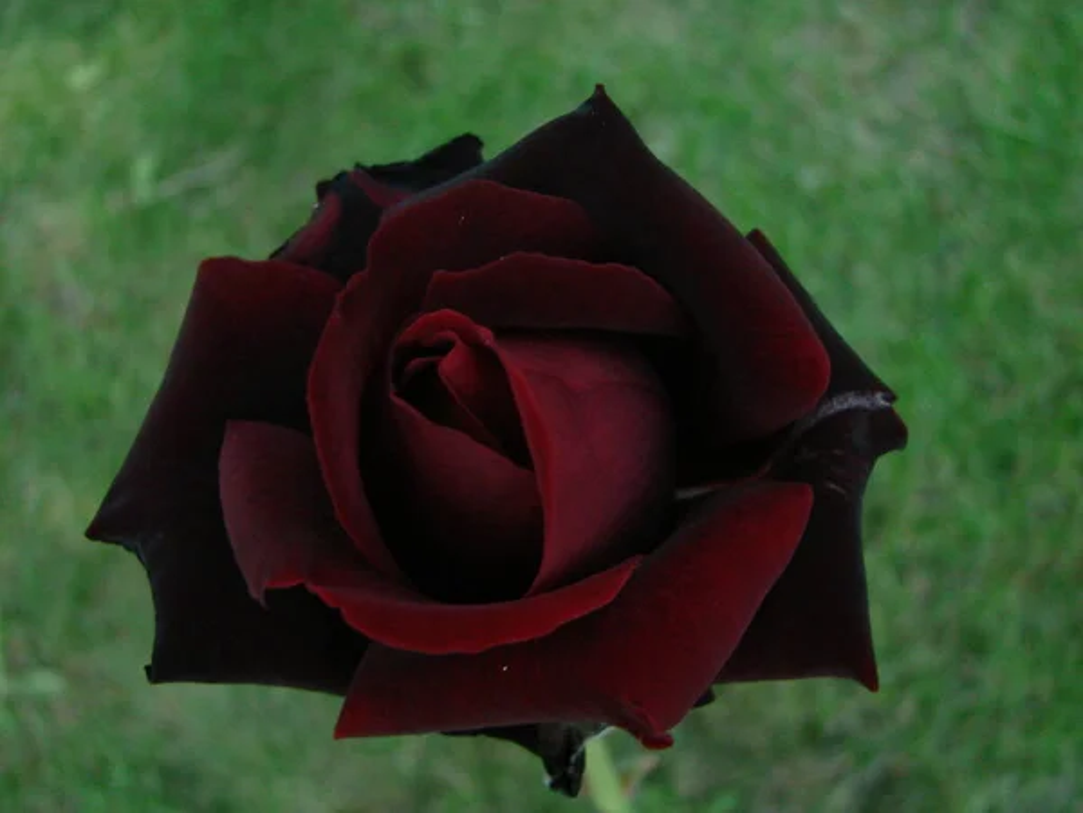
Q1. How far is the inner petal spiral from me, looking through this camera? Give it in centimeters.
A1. It's about 21.3 cm away.

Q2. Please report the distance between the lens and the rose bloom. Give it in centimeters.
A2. 21.5 cm, roughly.

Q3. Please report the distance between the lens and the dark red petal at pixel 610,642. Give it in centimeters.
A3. Estimated at 21.5 cm.

